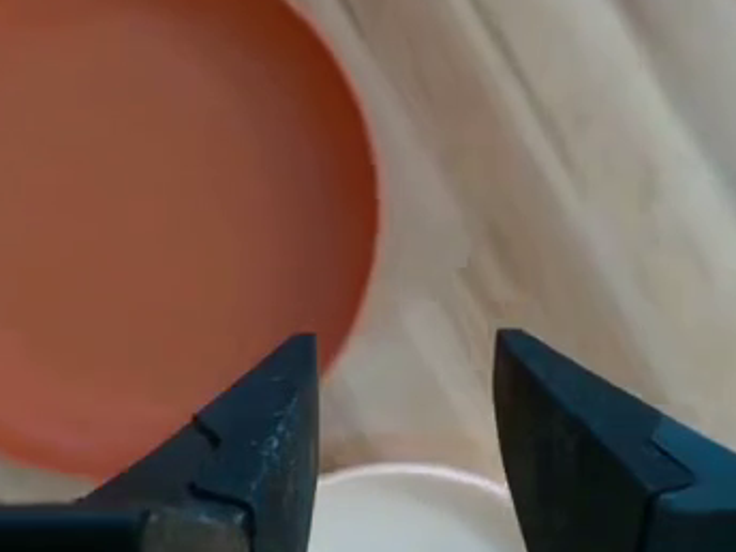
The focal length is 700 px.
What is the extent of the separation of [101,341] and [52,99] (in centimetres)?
9.6

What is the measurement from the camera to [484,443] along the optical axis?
0.29 m

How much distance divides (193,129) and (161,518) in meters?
0.24

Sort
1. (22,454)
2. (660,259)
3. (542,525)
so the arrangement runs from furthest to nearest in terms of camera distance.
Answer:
(660,259), (22,454), (542,525)

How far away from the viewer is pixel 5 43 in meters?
0.26

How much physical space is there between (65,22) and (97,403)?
146 millimetres

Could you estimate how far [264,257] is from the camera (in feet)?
0.88

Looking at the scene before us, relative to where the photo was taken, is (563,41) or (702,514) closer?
(702,514)

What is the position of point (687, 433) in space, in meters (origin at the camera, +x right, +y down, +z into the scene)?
(0.034, 0.016, 0.075)

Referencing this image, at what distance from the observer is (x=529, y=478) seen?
9.1 cm

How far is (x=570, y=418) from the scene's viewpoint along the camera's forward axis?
79mm

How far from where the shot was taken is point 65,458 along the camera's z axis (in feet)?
0.83

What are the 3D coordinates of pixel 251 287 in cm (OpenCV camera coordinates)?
(-4.5, 0.4, 26.9)

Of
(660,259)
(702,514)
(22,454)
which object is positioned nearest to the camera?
(702,514)

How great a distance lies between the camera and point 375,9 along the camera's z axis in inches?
10.56

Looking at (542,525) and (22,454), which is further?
(22,454)

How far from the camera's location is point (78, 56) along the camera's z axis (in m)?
0.26

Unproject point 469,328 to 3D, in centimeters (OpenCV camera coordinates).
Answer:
(4.0, 2.1, 28.2)

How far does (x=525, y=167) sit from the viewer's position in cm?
27.6

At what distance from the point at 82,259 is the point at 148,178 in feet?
0.14

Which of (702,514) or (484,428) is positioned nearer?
(702,514)

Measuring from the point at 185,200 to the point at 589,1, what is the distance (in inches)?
6.95
